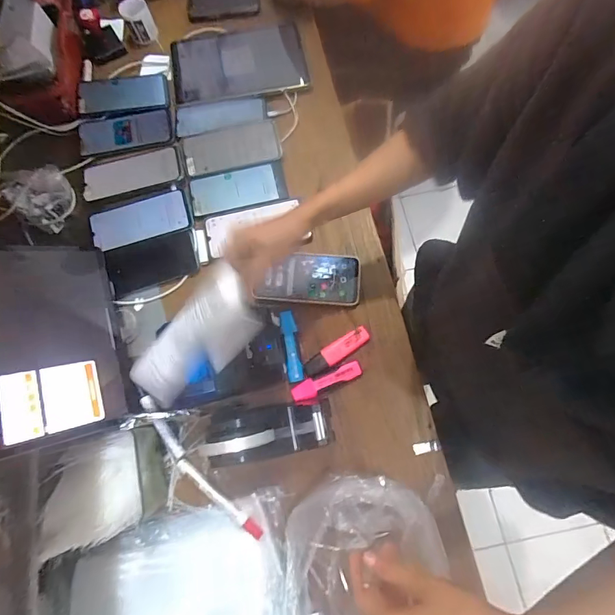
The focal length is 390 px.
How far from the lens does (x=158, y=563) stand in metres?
0.518

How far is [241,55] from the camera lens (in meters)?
0.719

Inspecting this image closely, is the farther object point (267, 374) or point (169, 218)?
point (169, 218)

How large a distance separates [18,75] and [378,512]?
0.824 metres

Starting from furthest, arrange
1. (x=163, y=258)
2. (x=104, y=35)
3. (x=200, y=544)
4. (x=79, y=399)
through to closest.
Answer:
(x=104, y=35) → (x=163, y=258) → (x=200, y=544) → (x=79, y=399)

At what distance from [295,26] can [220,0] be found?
0.589ft

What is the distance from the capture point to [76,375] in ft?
1.590

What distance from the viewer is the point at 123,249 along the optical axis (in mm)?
626

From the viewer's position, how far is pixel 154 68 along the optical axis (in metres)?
0.721

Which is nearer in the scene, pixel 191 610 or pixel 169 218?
pixel 191 610

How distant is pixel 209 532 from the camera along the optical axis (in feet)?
1.753

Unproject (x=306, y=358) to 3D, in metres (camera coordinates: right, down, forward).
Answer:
(-0.001, 0.074, 0.584)

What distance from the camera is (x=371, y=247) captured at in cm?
61.6

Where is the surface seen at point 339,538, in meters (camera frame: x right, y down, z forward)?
(0.040, 0.287, 0.506)

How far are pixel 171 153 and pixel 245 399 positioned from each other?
44.1 cm

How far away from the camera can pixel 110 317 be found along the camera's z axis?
0.547 metres

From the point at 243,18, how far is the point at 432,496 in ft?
2.951

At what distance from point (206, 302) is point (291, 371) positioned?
186mm

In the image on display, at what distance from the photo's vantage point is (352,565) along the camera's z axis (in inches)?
14.97

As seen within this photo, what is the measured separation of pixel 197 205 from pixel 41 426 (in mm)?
376

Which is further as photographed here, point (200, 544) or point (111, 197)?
point (111, 197)

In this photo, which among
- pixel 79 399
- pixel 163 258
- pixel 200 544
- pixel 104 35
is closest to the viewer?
pixel 79 399

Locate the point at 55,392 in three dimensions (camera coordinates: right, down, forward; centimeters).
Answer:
(-29.6, 9.9, 46.6)
